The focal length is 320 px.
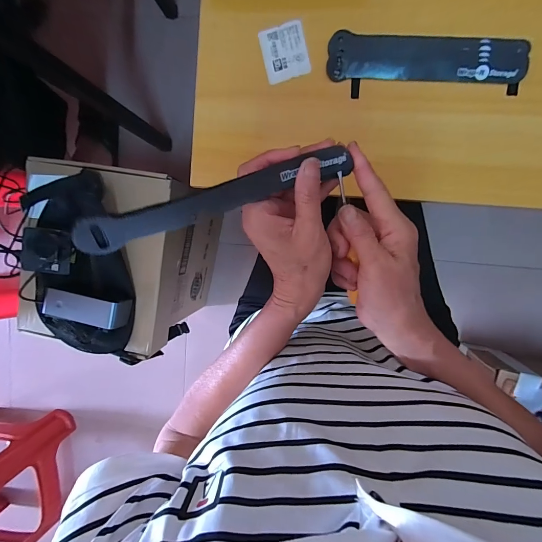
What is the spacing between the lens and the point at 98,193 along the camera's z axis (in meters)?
0.550

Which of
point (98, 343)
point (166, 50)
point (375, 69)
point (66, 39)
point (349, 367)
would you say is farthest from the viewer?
point (66, 39)

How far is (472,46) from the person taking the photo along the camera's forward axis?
32.9 cm

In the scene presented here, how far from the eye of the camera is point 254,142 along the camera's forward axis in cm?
37.6

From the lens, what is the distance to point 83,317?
51.8cm

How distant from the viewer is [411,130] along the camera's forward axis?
1.194ft

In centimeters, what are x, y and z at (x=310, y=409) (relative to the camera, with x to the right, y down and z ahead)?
(2.7, 9.4, 21.5)

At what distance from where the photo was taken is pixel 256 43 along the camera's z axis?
1.188 ft

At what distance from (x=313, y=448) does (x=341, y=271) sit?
0.137 metres

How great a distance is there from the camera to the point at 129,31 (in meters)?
0.867

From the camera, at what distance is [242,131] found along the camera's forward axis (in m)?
0.374

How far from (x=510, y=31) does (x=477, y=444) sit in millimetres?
429

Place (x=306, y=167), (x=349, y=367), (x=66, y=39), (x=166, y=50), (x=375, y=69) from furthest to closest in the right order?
1. (x=66, y=39)
2. (x=166, y=50)
3. (x=375, y=69)
4. (x=349, y=367)
5. (x=306, y=167)

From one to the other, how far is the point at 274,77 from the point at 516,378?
0.742 meters

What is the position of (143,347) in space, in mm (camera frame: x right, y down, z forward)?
(-231, 139, 574)

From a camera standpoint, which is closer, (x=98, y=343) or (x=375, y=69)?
(x=375, y=69)

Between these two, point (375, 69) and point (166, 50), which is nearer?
point (375, 69)

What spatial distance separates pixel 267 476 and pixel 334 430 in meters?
0.050

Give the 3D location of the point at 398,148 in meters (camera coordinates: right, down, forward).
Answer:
(0.152, -0.146, 0.376)

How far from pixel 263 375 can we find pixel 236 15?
1.345 feet

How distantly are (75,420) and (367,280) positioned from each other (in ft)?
3.836

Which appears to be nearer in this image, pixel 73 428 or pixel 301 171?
pixel 301 171

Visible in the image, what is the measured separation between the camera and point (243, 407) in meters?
0.230
